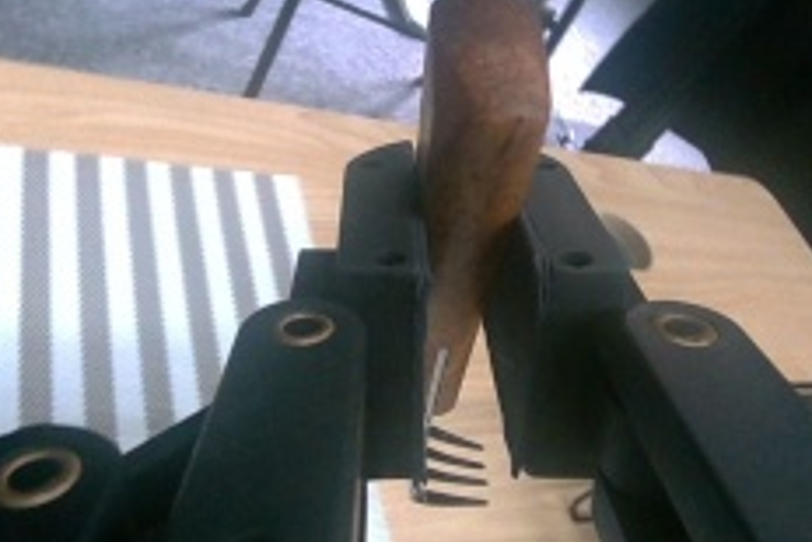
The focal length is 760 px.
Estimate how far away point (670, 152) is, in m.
1.740
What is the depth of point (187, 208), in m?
0.370
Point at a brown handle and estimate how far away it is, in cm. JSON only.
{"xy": [484, 110], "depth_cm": 7.7}
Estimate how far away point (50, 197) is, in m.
0.338
